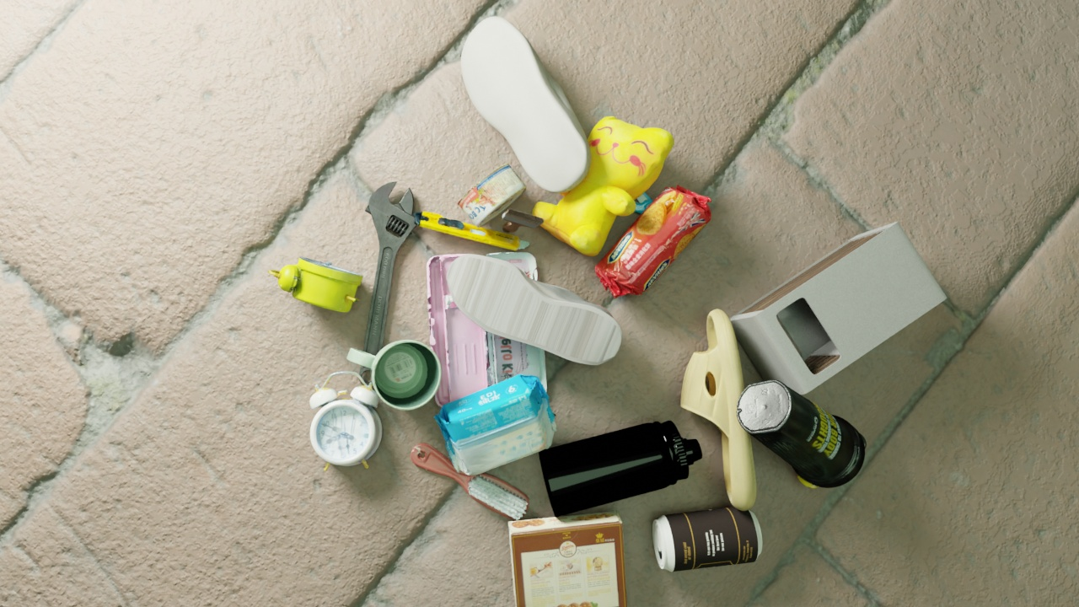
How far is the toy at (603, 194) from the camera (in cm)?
101.7
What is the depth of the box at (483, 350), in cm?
102.3
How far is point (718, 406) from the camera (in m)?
0.961
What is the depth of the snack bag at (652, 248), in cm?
102.3
